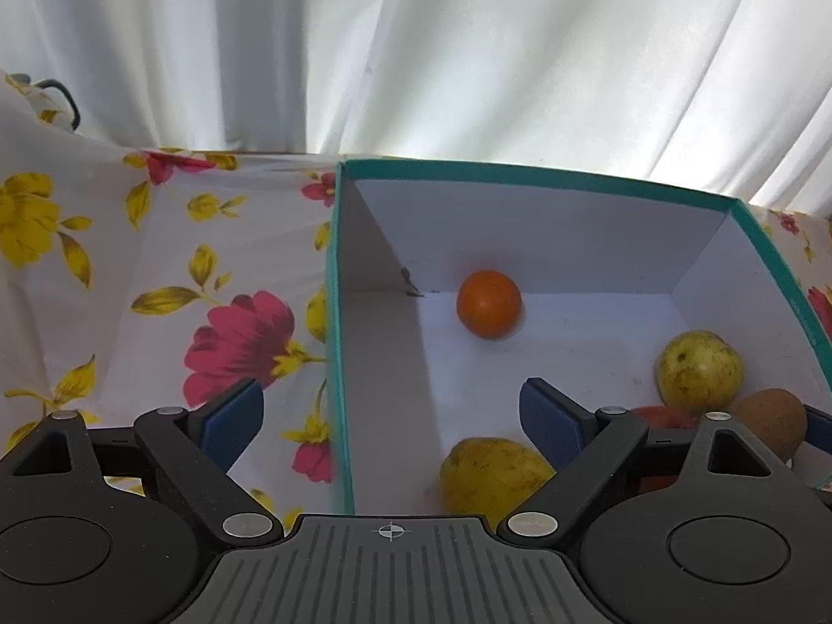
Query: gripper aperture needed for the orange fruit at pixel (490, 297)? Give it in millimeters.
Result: Looks like 42 millimeters.
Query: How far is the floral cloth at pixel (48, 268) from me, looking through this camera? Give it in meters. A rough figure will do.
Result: About 0.25 meters.
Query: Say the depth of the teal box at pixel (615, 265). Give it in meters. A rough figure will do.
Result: Maybe 0.33 meters.
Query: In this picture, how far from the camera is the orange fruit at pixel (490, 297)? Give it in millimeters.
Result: The camera is 291 millimeters from the orange fruit at pixel (490, 297).
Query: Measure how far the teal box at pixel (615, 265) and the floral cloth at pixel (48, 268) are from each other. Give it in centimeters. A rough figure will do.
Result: Looks like 39 centimeters.
